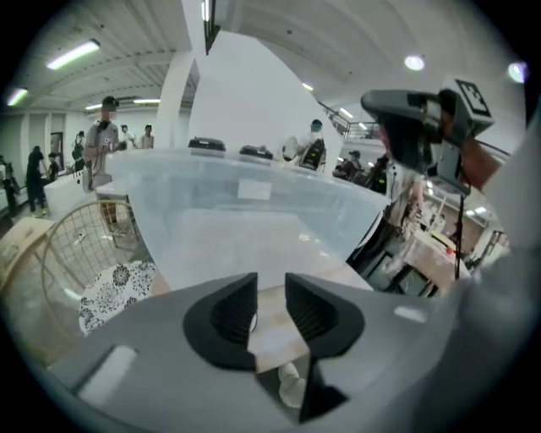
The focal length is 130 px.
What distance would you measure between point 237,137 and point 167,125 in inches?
54.38

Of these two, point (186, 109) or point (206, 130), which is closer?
point (206, 130)

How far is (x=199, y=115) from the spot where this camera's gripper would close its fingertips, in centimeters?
289.1

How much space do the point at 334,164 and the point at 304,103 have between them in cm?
204.6

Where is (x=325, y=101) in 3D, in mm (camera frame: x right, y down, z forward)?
(3150, -6523, 5748)

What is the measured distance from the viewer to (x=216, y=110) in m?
1.936

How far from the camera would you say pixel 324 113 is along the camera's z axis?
277.7 cm

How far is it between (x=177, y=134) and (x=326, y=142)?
489.4 cm

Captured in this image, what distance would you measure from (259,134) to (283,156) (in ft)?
2.558

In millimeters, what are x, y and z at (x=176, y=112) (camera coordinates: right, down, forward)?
(-1283, -1336, 1212)

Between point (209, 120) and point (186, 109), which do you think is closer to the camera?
point (209, 120)

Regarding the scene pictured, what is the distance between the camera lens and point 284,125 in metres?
2.565

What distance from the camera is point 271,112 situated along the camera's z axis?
2.328 m

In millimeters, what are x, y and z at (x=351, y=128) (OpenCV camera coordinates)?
(3947, -4104, 5035)

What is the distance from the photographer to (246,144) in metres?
2.442

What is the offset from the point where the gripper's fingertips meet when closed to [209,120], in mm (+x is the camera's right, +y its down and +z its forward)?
(-1190, -1792, 1864)

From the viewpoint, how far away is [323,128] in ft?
9.785

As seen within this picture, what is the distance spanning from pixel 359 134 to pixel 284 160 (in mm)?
4801

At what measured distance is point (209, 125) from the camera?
201.7 centimetres

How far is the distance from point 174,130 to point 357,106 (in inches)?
337.86

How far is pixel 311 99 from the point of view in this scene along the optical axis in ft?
8.116

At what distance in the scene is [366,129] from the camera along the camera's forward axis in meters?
4.303

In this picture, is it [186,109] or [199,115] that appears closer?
[199,115]
